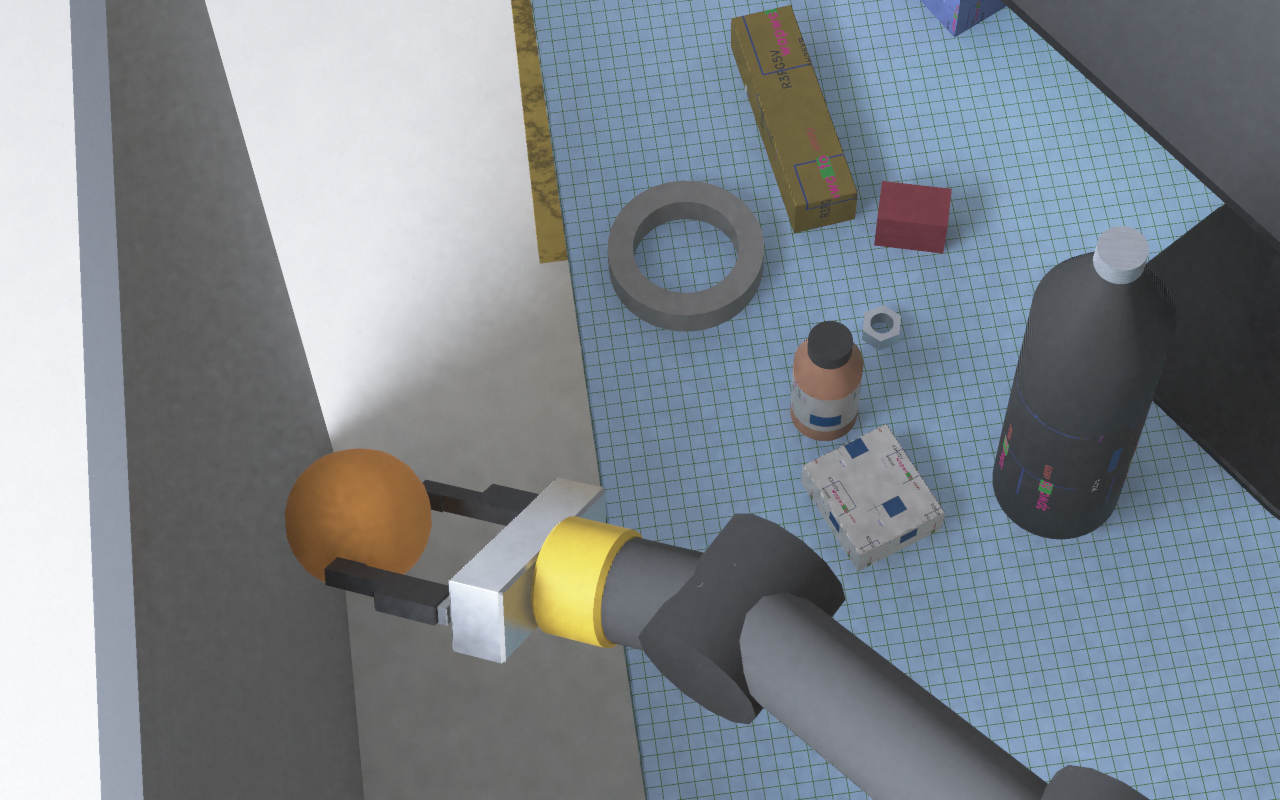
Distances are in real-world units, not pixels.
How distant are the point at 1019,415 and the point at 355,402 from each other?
1163 mm

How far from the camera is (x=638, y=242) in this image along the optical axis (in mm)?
1845

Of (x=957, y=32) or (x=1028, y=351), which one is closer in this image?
(x=1028, y=351)

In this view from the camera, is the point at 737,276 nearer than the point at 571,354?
Yes

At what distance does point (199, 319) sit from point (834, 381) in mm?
422

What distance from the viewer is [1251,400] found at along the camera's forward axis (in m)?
1.768

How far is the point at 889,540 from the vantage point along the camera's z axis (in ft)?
5.595

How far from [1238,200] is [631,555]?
0.554 m

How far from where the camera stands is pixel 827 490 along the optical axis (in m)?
1.723

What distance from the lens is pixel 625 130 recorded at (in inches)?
74.60

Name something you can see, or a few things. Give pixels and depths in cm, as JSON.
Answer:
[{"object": "nut", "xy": [881, 317], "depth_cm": 180.8}, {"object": "block", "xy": [912, 217], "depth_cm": 181.1}]

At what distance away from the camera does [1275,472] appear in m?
1.742

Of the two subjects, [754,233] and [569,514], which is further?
[754,233]

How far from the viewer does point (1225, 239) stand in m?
1.829

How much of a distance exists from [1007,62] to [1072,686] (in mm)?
501

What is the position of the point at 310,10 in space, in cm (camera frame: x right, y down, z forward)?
(-37.5, -44.3, 289.6)

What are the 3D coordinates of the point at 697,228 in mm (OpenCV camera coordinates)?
(42, -125, 1854)

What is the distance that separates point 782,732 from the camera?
5.489ft
